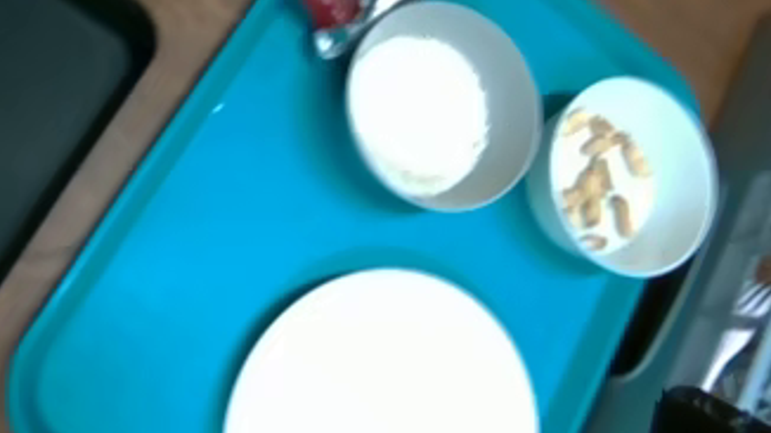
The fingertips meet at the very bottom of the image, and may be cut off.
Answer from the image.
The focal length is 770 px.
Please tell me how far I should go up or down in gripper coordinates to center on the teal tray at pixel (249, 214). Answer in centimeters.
down by 15.6cm
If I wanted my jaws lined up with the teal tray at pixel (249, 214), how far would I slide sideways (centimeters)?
left by 2.1cm
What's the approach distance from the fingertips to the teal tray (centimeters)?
roughly 30.4cm
